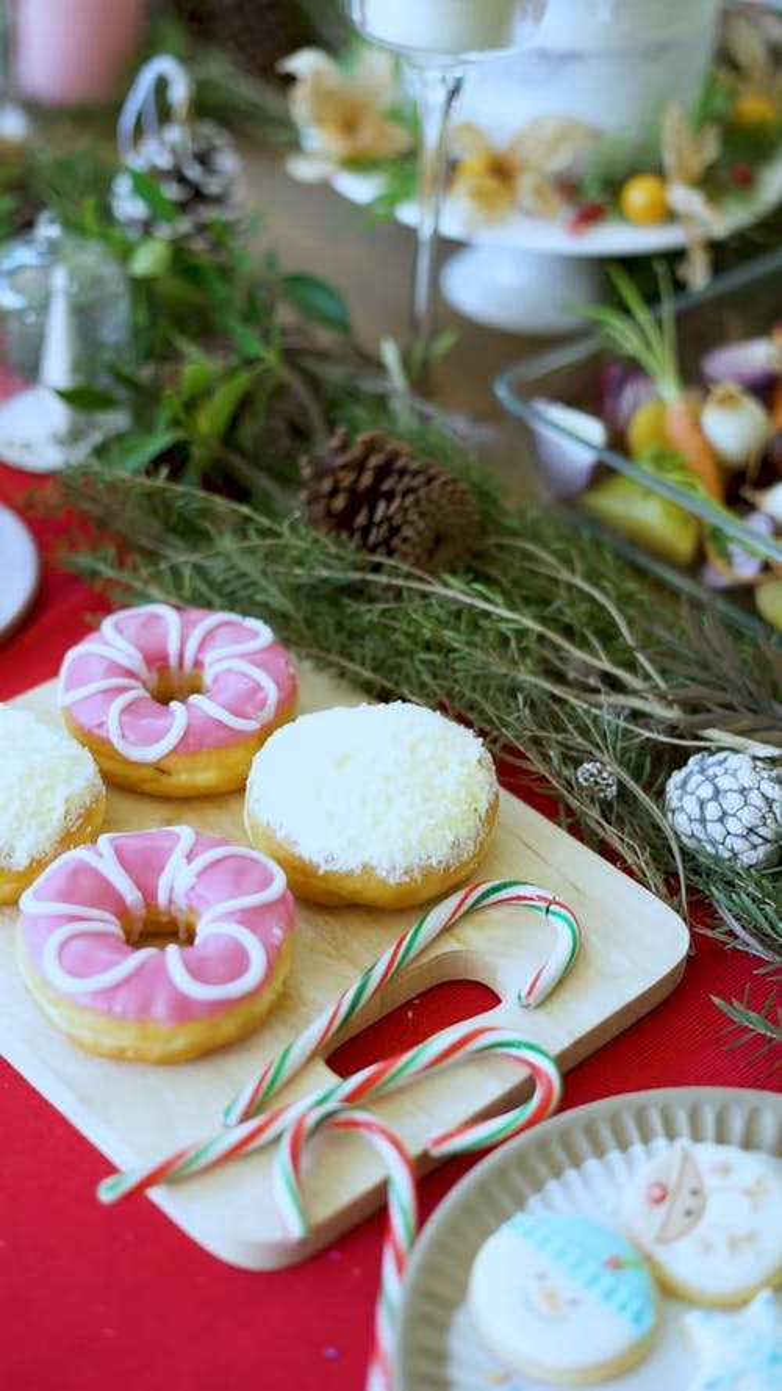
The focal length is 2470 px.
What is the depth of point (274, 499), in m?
1.007
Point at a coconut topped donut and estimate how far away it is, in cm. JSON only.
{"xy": [371, 805], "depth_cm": 79.6}
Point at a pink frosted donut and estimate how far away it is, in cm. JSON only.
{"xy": [124, 955], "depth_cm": 74.7}
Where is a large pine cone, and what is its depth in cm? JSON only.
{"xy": [391, 501], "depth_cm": 93.6}
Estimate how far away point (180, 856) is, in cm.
78.5
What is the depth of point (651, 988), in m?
0.791
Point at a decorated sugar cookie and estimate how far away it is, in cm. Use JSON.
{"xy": [562, 1297], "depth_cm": 67.5}
